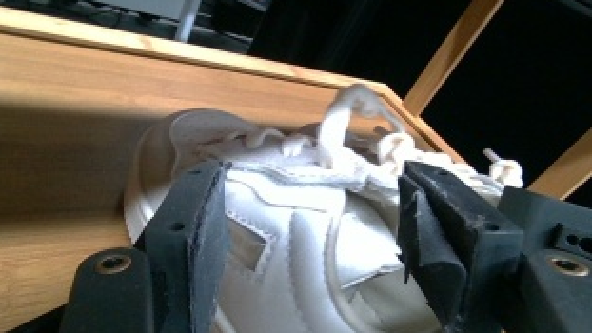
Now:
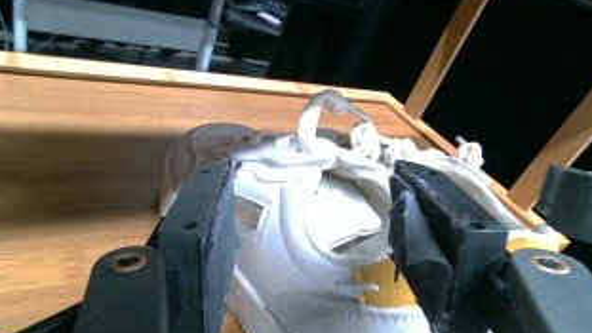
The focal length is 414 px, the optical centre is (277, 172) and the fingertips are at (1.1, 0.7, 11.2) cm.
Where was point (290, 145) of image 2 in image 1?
[303, 154]
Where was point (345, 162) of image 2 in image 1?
[375, 184]
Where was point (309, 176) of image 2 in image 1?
[330, 203]
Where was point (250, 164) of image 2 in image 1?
[248, 175]
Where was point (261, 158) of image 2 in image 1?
[264, 169]
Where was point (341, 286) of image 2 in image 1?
out of view
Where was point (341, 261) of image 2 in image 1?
out of view
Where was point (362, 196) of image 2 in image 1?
[383, 223]
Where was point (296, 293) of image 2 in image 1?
out of view
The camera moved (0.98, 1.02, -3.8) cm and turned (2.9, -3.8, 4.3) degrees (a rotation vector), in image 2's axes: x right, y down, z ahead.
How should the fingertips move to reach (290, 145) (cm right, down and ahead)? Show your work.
In image 1: (303, 154)
Lens distortion: small
Without the rotation = (303, 154) rotated by (-2.9, 3.8, -4.3) degrees = (330, 172)
Parallax in x = 330 − 290 = 40 px
Pixels from centre = 330 − 277 = 53 px
Depth = (focal length × move right − pixels from centre × move ahead) ÷ parallax = (414 × 0.98 − 53 × (-3.8)) ÷ 40 = (405.72 − (-201.4)) ÷ 40 = 607.12 ÷ 40 = 15.2 cm
Right of the camera = (x − centre x) × depth ÷ focal length = (290 − 277) × 15.2 ÷ 414 = 0.5 cm
Down from the camera = (y − centre y) × depth ÷ focal length = (145 − 172) × 15.2 ÷ 414 = -1.0 cm
From the fingertips = (right, down, depth) − fingertips = (0.5, -1.0, 15.2) − (1.1, 0.7, 11.2) = (-0.6, -1.7, 4.0) cm
Is that point where the fingertips would close? no
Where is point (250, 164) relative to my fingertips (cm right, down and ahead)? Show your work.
In image 1: (248, 175)
Lens distortion: small
Without the rotation = (248, 175) rotated by (-2.9, 3.8, -4.3) degrees = (277, 197)
Parallax in y = 197 − 164 = 33 px
Pixels from centre = 197 − 172 = 25 px
Depth = (focal length × move down − pixels from centre × move ahead) ÷ parallax = (414 × 1.02 − 25 × (-3.8)) ÷ 33 = (422.28 − (-95)) ÷ 33 = 517.28 ÷ 33 = 15.7 cm
Right of the camera = (x − centre x) × depth ÷ focal length = (250 − 277) × 15.7 ÷ 414 = -1.0 cm
Down from the camera = (y − centre y) × depth ÷ focal length = (164 − 172) × 15.7 ÷ 414 = -0.3 cm
From the fingertips = (right, down, depth) − fingertips = (-1.0, -0.3, 15.7) − (1.1, 0.7, 11.2) = (-2.1, -1.0, 4.5) cm
Is that point where the fingertips would close? no
